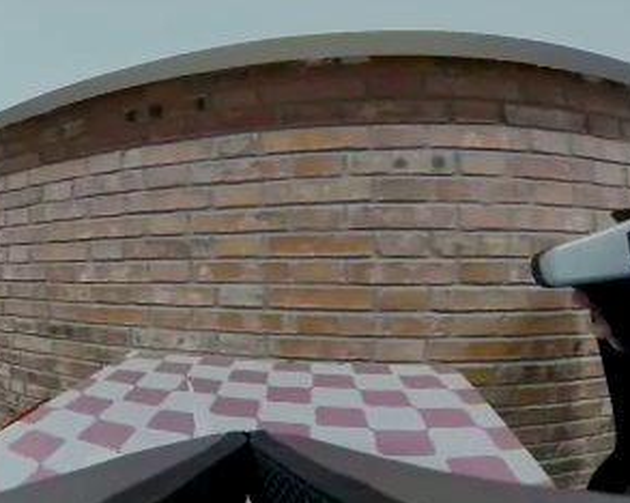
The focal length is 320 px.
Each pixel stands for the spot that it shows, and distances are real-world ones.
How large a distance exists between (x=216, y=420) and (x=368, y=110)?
2.279 feet

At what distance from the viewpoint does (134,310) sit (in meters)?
0.747

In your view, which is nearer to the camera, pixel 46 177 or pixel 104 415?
pixel 104 415

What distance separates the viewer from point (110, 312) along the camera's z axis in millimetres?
749

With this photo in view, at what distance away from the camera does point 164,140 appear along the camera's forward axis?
0.725 meters

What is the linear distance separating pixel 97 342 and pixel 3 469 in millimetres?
547

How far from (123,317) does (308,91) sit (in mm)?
733

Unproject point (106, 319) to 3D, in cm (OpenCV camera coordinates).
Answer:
(-56.1, 18.3, 75.0)

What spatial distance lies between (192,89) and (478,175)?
0.693m

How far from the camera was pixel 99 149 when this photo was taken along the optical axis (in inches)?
28.72

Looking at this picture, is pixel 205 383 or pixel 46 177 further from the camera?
pixel 46 177

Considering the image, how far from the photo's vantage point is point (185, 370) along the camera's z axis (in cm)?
65.3

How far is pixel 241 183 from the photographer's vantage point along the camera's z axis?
2.380ft

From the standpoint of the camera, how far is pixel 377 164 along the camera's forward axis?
0.715m

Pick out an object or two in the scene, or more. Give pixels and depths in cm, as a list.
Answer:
- table [265,396]: 56.6 cm

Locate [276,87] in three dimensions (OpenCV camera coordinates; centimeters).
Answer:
(-7.8, -38.2, 71.2)

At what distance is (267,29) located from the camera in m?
0.568

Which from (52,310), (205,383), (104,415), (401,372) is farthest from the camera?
(52,310)
